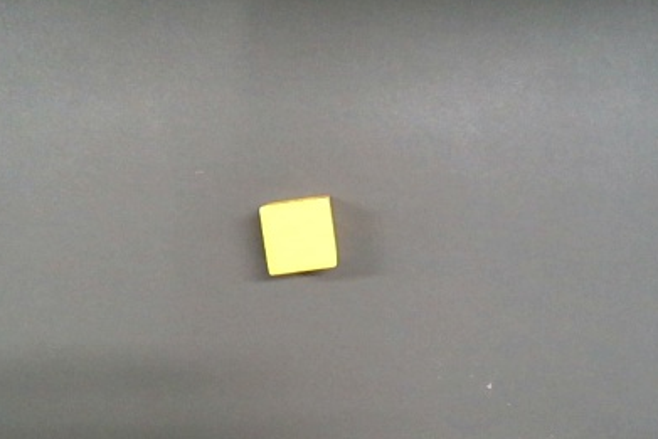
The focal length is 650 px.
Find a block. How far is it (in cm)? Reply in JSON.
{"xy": [297, 224], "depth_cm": 46.2}
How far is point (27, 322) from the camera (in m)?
0.528
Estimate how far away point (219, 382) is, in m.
0.531
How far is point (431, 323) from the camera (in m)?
0.517
